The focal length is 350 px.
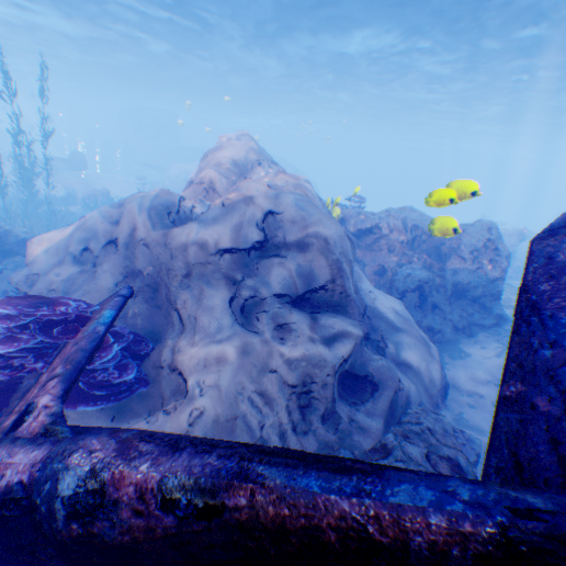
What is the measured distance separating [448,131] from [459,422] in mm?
54899

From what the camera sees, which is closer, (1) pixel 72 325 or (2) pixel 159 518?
(2) pixel 159 518

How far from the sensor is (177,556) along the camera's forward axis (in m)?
1.84

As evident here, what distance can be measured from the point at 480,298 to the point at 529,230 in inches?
995

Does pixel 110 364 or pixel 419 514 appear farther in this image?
pixel 110 364

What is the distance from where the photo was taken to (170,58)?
31195 mm

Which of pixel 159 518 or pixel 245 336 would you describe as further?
pixel 245 336

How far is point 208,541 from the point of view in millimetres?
1692

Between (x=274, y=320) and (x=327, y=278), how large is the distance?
119 centimetres

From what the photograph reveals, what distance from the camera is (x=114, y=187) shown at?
1335 inches

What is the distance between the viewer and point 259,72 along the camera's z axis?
32.7 metres

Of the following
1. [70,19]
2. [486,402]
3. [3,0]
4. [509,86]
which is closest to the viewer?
[486,402]

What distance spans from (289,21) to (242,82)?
56.6 ft

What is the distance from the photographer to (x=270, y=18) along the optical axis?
21057 millimetres

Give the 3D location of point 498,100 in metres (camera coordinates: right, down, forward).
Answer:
(19.45, -16.41, 33.49)

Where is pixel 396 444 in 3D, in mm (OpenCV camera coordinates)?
(1209, 1745, 3728)

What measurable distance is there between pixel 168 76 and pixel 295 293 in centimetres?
4049

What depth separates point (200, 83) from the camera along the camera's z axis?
130 ft

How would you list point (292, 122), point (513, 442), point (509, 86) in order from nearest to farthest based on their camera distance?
point (513, 442), point (509, 86), point (292, 122)

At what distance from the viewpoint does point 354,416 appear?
5.33 meters

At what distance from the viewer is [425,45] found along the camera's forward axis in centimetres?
2276

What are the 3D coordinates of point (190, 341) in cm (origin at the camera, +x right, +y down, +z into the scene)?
(-141, 90, 522)

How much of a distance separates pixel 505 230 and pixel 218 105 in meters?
44.1
